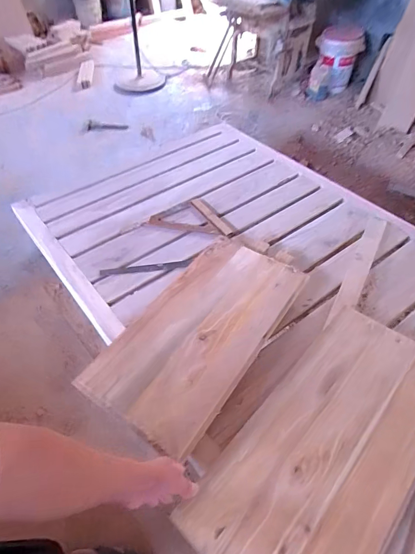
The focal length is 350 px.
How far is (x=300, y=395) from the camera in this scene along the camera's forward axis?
78.4cm

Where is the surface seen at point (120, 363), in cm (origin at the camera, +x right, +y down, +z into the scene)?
(-20.0, 19.8, 77.6)

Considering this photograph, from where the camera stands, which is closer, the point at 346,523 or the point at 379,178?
the point at 346,523

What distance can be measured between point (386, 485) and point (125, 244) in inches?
36.68

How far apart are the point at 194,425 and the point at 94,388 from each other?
9.16 inches

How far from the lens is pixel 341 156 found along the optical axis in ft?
8.46

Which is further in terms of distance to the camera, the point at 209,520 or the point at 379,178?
the point at 379,178

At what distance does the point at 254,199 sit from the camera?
1.33 metres

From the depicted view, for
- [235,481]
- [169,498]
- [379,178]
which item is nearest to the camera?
[169,498]

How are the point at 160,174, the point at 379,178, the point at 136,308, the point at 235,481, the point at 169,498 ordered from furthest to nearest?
the point at 379,178, the point at 160,174, the point at 136,308, the point at 235,481, the point at 169,498

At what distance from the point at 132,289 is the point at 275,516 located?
660 millimetres

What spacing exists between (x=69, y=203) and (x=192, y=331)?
81.2 cm

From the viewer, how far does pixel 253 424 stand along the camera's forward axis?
2.431ft

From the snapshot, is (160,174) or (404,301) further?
(160,174)

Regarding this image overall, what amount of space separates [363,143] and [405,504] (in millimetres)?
2489

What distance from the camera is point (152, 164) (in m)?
1.55

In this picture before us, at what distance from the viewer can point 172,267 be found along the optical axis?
1076mm

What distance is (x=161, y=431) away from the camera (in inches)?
27.00

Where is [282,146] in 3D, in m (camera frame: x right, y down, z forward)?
(0.555, -0.978, 2.697)

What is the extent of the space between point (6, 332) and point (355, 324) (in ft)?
4.91

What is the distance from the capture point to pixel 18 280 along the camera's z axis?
5.733 feet

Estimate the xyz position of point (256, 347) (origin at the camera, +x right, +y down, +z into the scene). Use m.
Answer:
(0.113, 0.170, 0.835)

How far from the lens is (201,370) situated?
0.79 meters
